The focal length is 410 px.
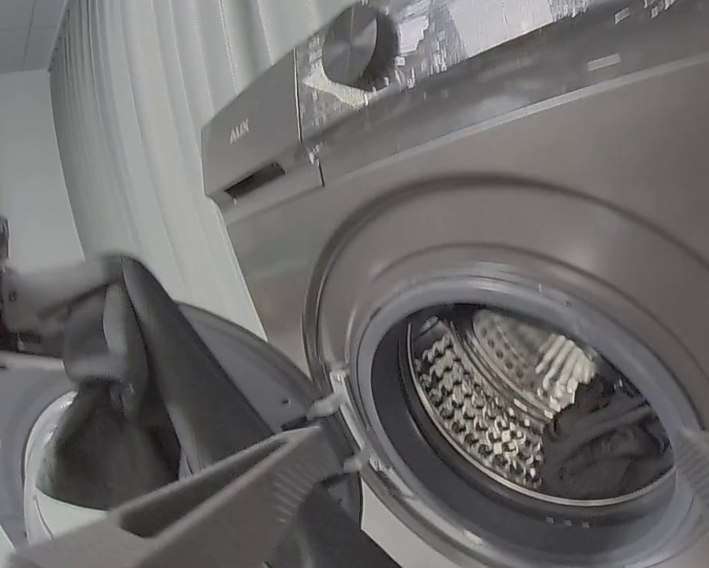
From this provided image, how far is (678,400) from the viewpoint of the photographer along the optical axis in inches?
7.68

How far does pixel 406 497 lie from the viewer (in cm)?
46.5

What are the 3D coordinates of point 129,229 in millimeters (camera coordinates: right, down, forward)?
(-1358, -284, 2435)

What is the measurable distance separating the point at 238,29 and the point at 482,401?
122.4 cm

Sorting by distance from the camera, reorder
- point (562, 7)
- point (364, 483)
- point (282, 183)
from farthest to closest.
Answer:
1. point (364, 483)
2. point (282, 183)
3. point (562, 7)

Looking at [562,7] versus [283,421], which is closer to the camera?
[562,7]

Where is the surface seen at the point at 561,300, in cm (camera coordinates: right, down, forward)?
(12.5, 1.3, 22.9)

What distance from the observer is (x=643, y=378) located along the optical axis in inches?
8.10

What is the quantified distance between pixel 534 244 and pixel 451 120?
9.3 cm

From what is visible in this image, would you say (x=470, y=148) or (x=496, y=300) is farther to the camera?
(x=496, y=300)

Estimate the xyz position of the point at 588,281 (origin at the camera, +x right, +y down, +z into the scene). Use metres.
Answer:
(0.137, 0.001, 0.217)

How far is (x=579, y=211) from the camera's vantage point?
0.20 meters

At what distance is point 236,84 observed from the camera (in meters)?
1.21

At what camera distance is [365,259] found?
34.8cm

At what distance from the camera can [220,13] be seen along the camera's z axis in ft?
3.90

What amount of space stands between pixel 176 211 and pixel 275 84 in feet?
5.38

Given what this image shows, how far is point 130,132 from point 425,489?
2.29 metres

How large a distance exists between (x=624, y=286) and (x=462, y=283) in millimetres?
111

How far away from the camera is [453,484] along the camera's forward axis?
44.0cm

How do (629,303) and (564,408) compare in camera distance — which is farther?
(564,408)

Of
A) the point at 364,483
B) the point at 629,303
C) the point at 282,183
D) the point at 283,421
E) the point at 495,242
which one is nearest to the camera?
the point at 629,303

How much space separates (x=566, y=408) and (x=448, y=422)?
171 mm

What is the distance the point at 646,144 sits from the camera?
6.20 inches
